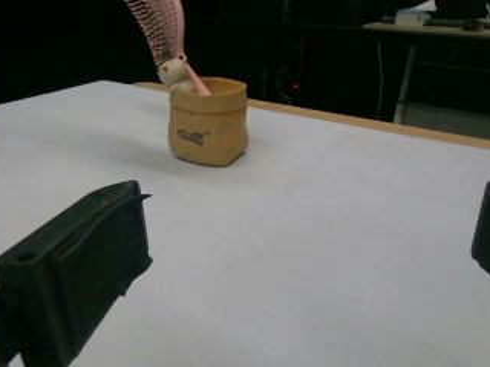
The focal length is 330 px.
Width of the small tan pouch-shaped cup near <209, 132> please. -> 3.0 in.
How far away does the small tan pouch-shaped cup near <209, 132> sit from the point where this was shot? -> 12.7 in.
